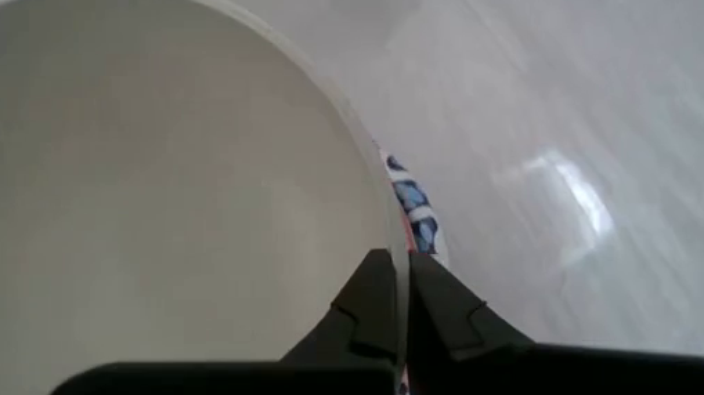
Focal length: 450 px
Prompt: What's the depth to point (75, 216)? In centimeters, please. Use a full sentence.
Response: The photo places point (75, 216) at a depth of 14.4 centimeters.

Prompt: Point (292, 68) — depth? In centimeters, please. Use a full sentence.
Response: In camera coordinates, point (292, 68) has a depth of 11.6 centimeters.

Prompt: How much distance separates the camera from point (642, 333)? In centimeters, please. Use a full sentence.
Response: From the viewpoint of this photo, point (642, 333) is 26.2 centimeters away.

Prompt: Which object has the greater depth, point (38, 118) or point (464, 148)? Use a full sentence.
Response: Between point (38, 118) and point (464, 148), the object deeper in the scene is point (464, 148).

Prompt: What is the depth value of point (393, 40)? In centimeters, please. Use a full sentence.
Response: Point (393, 40) has a depth from the camera of 38.6 centimeters.

